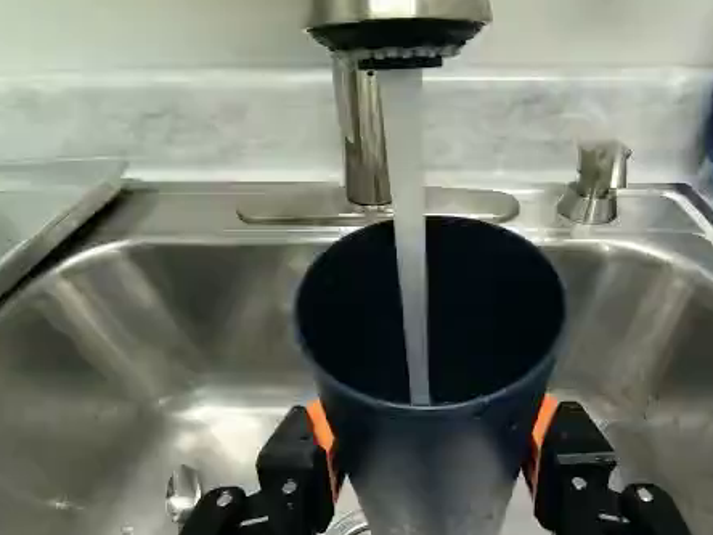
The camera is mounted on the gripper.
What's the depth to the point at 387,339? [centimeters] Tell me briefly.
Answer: Roughly 14.4 cm.
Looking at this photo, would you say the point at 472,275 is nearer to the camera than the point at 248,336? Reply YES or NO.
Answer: YES
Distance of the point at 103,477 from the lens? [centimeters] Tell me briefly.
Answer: About 35.6 cm from the camera.
